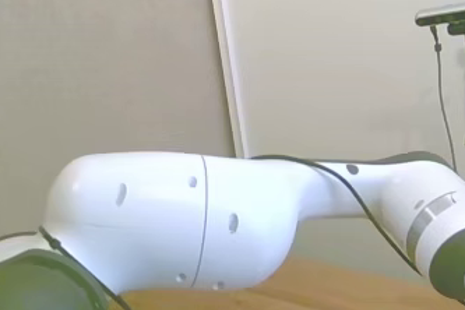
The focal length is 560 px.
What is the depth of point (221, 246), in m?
0.399
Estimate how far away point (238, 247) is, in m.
0.404
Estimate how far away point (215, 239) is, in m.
0.396
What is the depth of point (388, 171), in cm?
57.9
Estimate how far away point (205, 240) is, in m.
0.411
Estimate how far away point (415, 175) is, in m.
0.566
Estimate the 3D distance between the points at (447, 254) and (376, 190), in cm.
11.5
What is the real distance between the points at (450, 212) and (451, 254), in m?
0.039
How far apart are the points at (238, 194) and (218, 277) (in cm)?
6.2
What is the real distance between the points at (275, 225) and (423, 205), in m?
0.181
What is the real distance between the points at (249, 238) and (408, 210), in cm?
20.3
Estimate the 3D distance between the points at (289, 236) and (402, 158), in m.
0.215
